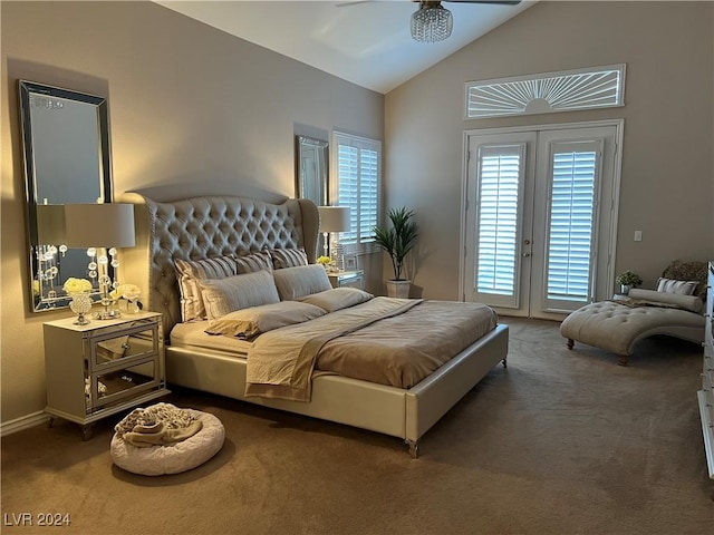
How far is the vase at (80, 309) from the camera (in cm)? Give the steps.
Endpoints: (81, 293), (81, 325)
Physical size ≈ 21.0 cm
Size in the image = 325 − 293 = 32 px
Focal length ≈ 530 px
Distance from the camera = focal length × physical size / size in the image = 530 × 21.0 / 32 = 347.8 cm
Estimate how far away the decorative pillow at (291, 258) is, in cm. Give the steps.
Endpoints: (271, 259), (306, 255)
Physical size ≈ 33.9 cm
Size in the image = √((306 − 271)² + (259 − 255)²) = 35 px
Distance from the camera = focal length × physical size / size in the image = 530 × 33.9 / 35 = 513.3 cm
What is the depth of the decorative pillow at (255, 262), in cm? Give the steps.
Endpoints: (236, 264), (271, 261)
Physical size ≈ 32.2 cm
Size in the image = √((271 − 236)² + (264 − 261)²) = 35 px
Distance from the camera = focal length × physical size / size in the image = 530 × 32.2 / 35 = 487.6 cm
